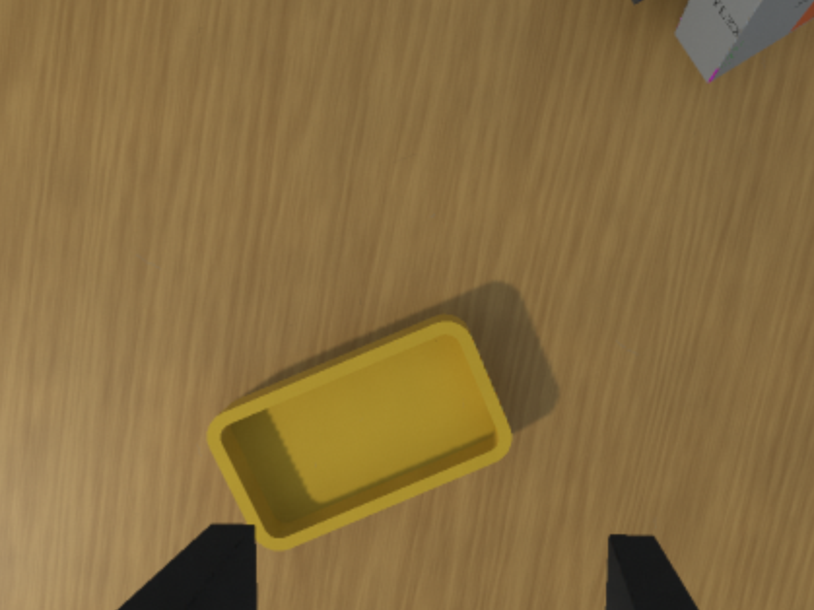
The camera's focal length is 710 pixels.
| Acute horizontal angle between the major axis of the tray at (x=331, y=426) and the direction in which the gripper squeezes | 23 deg |
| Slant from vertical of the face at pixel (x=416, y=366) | 90 deg |
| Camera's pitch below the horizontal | 82 deg |
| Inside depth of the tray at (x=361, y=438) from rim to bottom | 1.5 cm |
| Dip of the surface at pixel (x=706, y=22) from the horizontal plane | 90 deg |
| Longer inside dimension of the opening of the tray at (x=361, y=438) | 10.0 cm |
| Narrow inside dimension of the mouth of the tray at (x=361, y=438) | 5.1 cm |
